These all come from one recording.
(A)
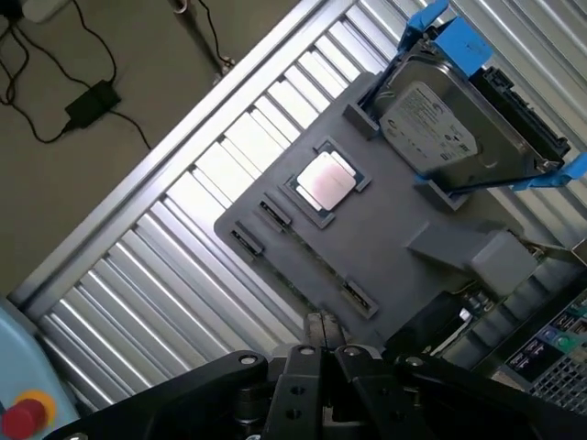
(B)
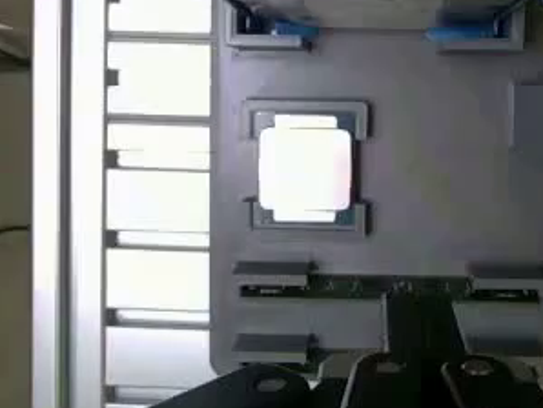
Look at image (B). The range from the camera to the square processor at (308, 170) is 13 in.
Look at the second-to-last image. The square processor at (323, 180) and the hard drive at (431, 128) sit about 4 in from each other.
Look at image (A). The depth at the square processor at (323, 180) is 13 in.
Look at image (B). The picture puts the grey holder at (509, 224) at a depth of 13 in.
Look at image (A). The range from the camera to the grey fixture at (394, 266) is 13 in.
